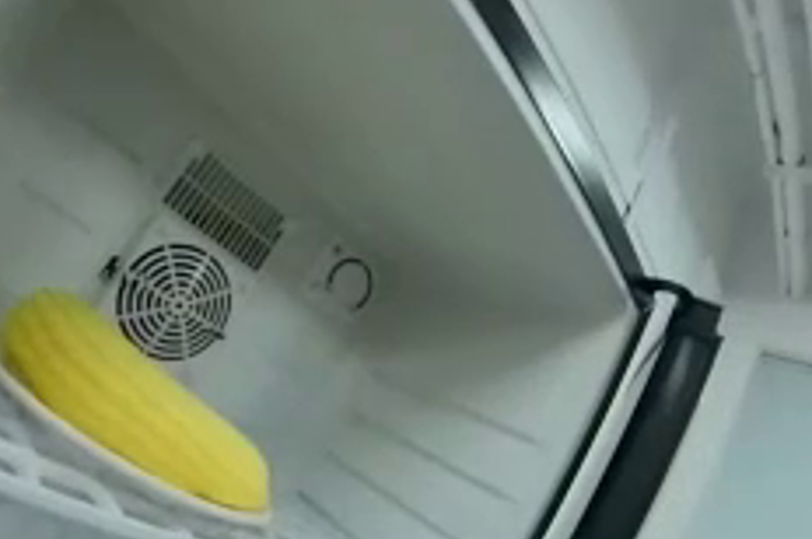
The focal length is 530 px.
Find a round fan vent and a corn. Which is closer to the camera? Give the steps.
Round fan vent: pixel (173, 299), depth ≈ 34.4 cm
Corn: pixel (64, 348), depth ≈ 22.6 cm
Depths: 22.6 < 34.4
Closer to the camera: corn
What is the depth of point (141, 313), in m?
0.33
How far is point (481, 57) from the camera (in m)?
0.20
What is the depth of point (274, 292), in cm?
39.8
